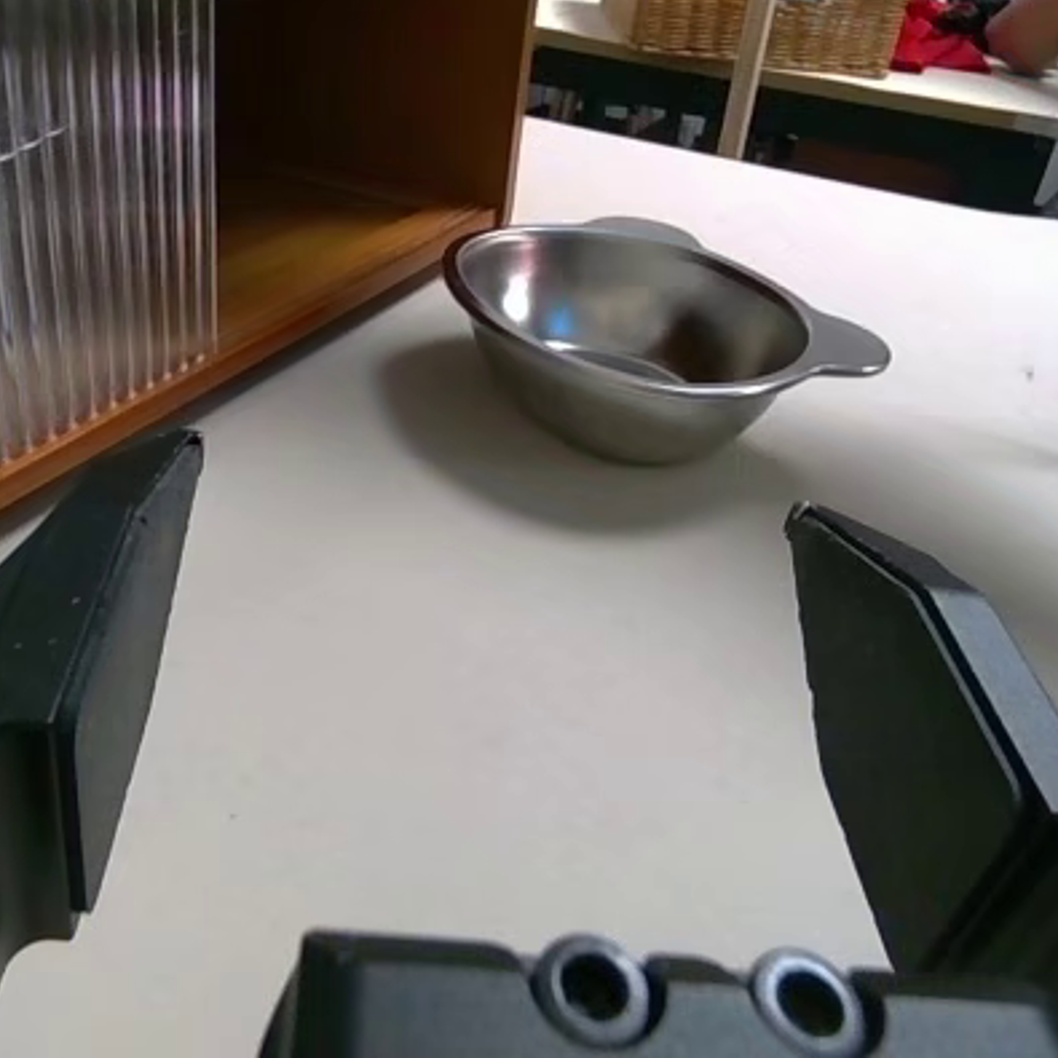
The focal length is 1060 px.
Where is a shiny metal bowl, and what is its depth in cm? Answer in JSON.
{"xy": [644, 346], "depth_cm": 41.5}
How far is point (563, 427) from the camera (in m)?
0.354
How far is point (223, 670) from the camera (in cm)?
24.7
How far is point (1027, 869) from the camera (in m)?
0.071
